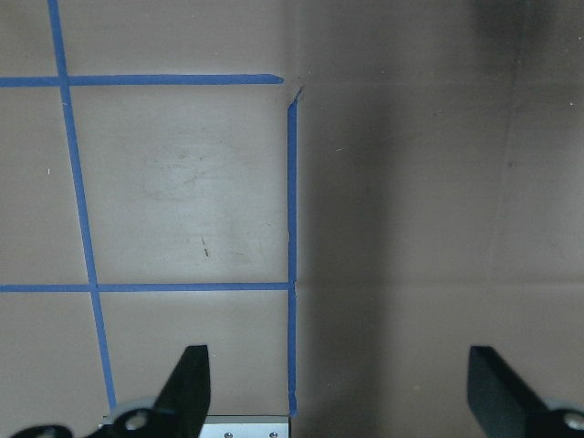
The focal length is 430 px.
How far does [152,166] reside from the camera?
18.71 inches

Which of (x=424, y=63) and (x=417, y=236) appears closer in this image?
(x=424, y=63)

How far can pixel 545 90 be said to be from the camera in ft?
1.50

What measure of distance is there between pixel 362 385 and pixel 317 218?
0.24 metres

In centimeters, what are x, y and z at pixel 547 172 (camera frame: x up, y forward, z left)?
(5.3, 48.4, -28.2)

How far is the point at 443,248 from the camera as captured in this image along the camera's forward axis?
51.2cm

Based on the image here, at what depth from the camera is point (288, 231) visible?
0.50 metres

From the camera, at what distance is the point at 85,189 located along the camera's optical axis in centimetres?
48.2

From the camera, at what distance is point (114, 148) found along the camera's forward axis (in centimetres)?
46.8

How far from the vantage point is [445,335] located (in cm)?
54.9

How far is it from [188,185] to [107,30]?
176mm

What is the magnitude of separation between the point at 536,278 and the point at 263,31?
433mm

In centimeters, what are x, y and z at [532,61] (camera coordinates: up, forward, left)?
(16.5, 44.7, -24.5)

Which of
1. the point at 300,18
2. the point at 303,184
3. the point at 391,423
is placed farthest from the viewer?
the point at 391,423

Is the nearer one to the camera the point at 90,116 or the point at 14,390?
the point at 90,116

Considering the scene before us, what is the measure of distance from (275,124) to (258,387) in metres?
0.34

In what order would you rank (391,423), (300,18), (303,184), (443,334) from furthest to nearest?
(391,423)
(443,334)
(303,184)
(300,18)

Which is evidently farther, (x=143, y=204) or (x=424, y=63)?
(x=143, y=204)

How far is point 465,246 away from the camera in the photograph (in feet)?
1.68

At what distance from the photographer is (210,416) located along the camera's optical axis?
0.58 metres

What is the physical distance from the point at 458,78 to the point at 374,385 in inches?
15.63

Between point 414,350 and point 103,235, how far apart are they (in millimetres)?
413

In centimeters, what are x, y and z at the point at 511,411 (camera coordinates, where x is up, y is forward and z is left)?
(-4.8, 10.6, -5.3)
